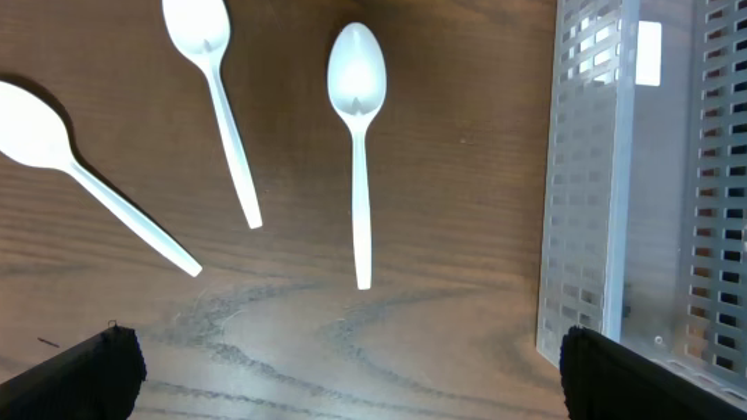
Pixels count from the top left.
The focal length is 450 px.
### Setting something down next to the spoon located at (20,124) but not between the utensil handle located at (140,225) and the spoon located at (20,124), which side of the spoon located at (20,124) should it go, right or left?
left

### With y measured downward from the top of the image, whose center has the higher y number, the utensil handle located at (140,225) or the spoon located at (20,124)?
the utensil handle

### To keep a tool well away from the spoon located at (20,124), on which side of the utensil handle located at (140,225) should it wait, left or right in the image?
right

